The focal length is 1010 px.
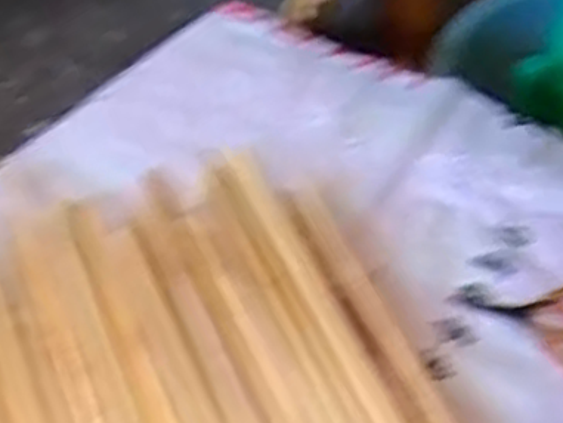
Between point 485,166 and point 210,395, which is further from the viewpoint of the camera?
point 485,166

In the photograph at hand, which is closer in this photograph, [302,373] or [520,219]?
[302,373]

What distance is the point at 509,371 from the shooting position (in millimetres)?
548

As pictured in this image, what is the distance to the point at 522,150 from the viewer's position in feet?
2.144

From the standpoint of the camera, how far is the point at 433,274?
0.595 metres

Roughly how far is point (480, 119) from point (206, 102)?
0.608ft

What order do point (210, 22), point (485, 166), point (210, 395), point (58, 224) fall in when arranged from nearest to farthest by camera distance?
point (210, 395)
point (58, 224)
point (485, 166)
point (210, 22)

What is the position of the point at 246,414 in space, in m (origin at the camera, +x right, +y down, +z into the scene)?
(-0.018, 0.102, 0.515)

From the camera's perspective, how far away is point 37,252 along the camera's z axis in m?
0.573

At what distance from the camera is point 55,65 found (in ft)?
3.724

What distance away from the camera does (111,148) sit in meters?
0.660

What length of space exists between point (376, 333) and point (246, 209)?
114 millimetres

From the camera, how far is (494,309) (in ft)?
1.886

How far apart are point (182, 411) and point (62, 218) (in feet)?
0.468

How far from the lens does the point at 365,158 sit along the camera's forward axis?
25.26 inches

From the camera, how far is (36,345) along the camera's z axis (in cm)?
53.5

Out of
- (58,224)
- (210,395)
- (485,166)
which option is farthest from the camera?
(485,166)

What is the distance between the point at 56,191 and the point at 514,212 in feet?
0.915

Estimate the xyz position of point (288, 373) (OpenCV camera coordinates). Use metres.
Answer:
(0.004, 0.084, 0.530)

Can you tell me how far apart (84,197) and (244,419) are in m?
0.176

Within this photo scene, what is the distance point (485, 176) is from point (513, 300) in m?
0.096

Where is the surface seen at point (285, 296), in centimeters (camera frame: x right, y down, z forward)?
(0.3, 4.7, 56.0)

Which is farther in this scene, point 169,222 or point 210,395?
point 169,222
